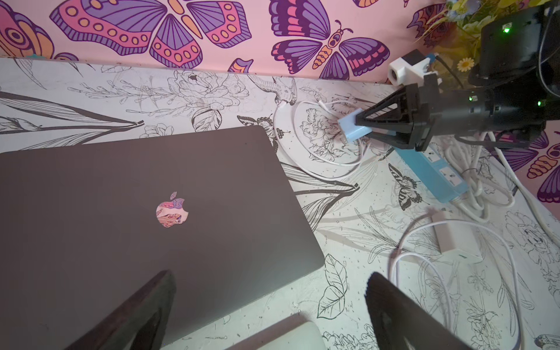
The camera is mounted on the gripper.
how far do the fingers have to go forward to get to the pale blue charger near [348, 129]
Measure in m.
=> 0.261 meters
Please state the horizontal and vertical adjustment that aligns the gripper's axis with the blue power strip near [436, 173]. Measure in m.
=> 0.293 meters to the right, then 0.072 meters down
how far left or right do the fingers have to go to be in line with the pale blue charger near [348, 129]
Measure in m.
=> 0.129 meters to the right
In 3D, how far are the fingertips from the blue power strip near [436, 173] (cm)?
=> 38.9 centimeters
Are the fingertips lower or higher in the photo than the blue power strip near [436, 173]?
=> lower
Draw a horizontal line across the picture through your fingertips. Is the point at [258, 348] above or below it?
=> below
